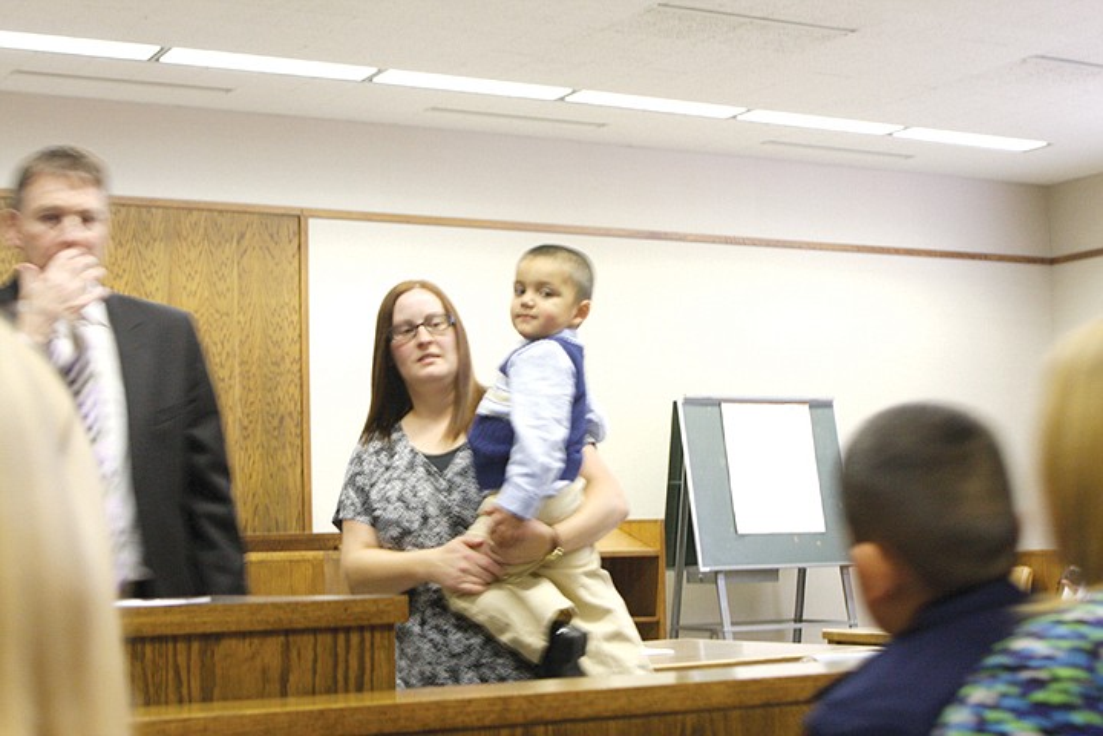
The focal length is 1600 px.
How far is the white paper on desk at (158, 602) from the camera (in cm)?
235.7
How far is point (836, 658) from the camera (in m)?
2.982
